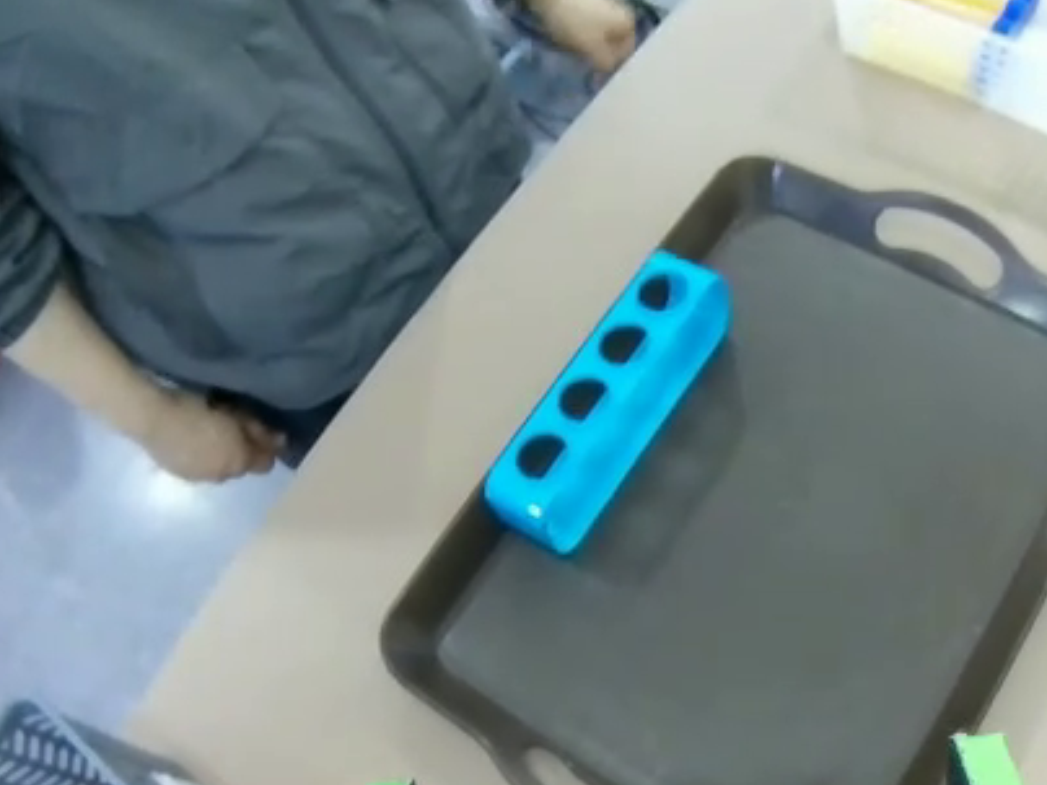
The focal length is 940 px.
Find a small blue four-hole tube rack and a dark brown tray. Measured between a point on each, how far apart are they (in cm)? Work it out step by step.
Small blue four-hole tube rack: at (607, 400), depth ≈ 47.8 cm
Dark brown tray: at (879, 537), depth ≈ 48.5 cm
Gap in the image plane ≈ 16.1 cm
Depth gap = 48.5 − 47.8 = 0.7 cm
Total distance = √(gap in the image plane² + depth gap²) = √(16.1² + 0.7²) = 16.1 cm
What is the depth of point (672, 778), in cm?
46.1
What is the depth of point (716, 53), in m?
0.64
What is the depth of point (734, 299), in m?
0.55
